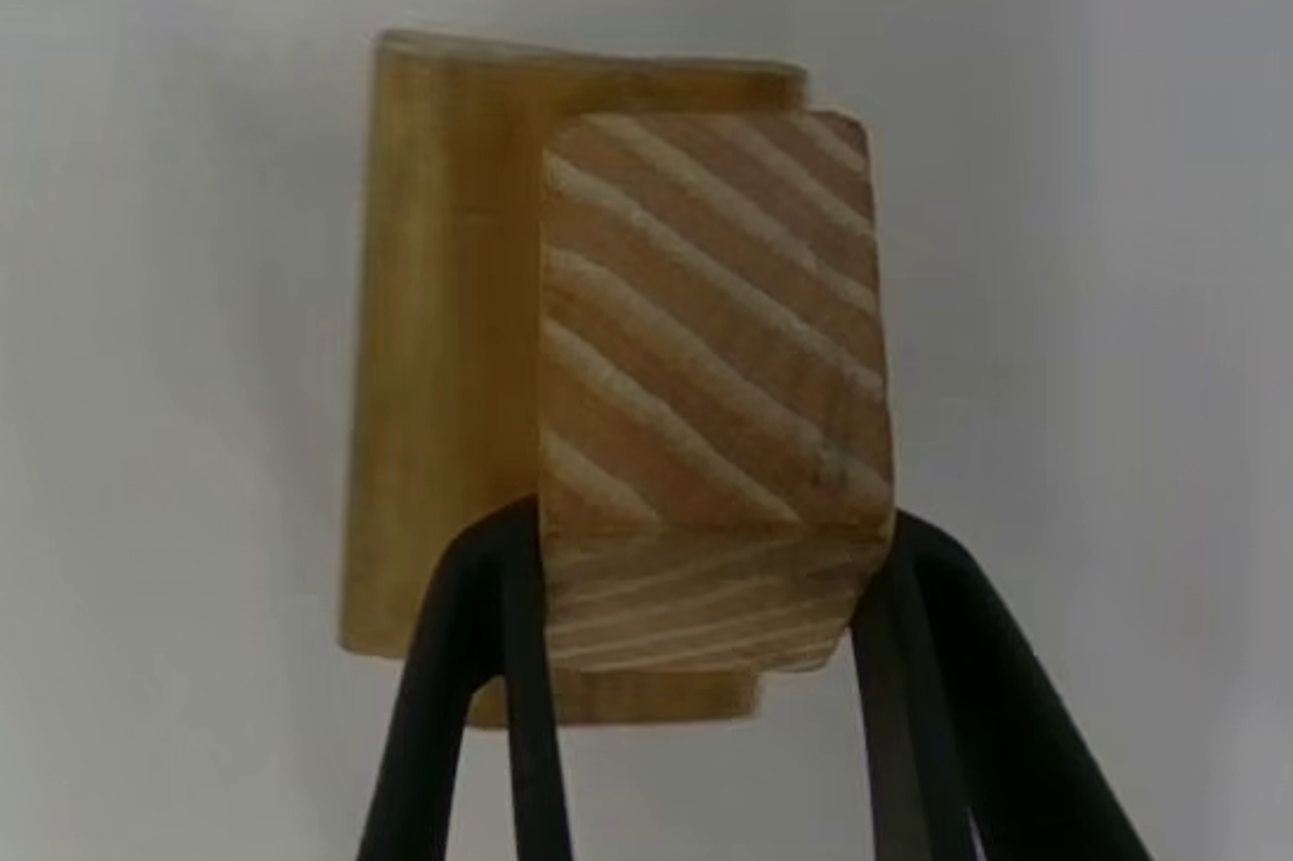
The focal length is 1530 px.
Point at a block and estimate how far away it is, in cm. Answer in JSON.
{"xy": [711, 312], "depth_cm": 10.7}
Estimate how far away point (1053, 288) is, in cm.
17.6
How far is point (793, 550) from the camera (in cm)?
10.7
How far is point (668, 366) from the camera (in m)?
0.106
